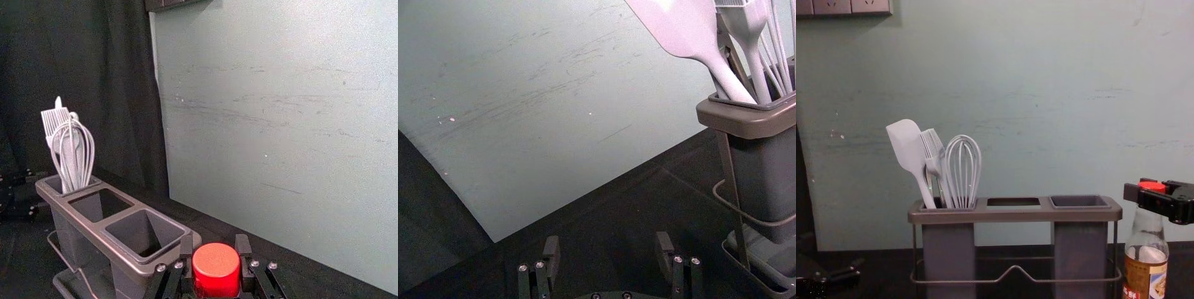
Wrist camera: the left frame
Tell me: the point at x=395, y=187 or the red cap at x=216, y=269, which is nearer the camera?
Answer:
the red cap at x=216, y=269
What distance separates the point at x=83, y=32 from the camera (cm)? Don't use digits.
Answer:
seventy-nine centimetres
what depth is the point at x=288, y=143 at
I need it in cm. Don't use digits.
Answer:
sixty-nine centimetres
Of the point at x=36, y=223 and the point at x=112, y=252, which has the smaller depth?
Answer:
the point at x=112, y=252
Estimate the distance that separates the red cap at x=216, y=269 and the point at x=112, y=252. I need it in cm. Don't use digits.
Answer:
ten centimetres
